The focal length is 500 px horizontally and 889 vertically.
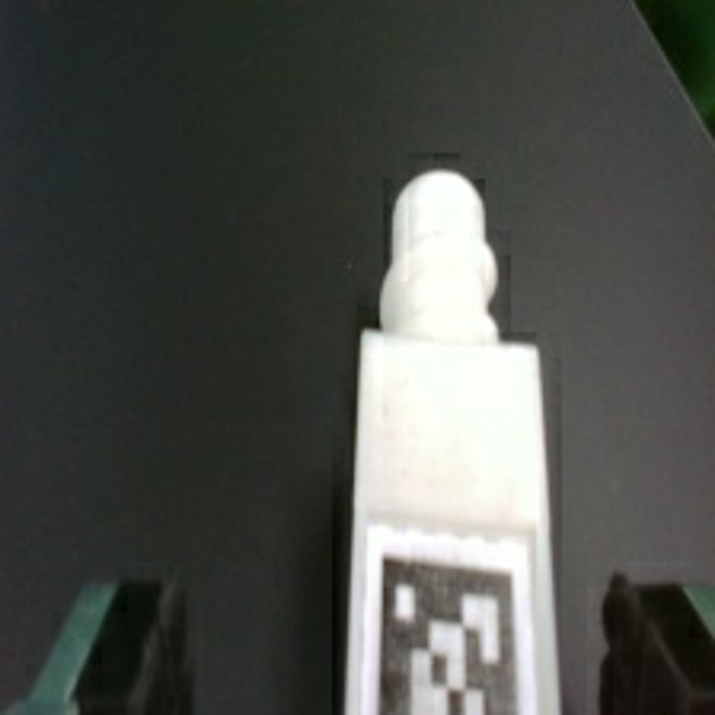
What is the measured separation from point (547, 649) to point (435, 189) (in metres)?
0.055

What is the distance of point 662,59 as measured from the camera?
147 millimetres

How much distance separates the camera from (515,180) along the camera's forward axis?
0.443ft

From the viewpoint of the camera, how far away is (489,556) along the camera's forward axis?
7.5 cm

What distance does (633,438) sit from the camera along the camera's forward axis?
11.4 cm

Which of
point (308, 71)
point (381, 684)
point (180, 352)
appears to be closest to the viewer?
point (381, 684)

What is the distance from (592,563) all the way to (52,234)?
0.454 feet

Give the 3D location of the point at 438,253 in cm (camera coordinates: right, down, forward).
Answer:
(1.5, -1.1, 9.8)

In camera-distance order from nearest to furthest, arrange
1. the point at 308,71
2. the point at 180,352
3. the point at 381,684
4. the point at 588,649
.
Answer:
the point at 381,684
the point at 588,649
the point at 180,352
the point at 308,71

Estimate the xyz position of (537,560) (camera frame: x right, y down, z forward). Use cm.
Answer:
(2.6, 1.7, 7.4)

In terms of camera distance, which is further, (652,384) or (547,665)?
(652,384)

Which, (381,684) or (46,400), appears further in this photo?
(46,400)

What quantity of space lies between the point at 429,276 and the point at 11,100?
0.129 m

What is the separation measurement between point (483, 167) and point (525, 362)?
0.200ft

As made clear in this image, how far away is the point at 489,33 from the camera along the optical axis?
15.1 centimetres

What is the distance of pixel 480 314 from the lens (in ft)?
0.314

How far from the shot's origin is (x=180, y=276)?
128 mm

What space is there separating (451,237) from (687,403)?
6.3cm

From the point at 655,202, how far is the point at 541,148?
30 millimetres

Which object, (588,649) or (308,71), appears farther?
(308,71)

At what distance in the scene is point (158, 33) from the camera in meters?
0.153

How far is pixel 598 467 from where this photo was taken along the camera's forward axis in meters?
0.112

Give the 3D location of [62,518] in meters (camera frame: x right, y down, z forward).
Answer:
(-0.066, 0.020, 0.110)
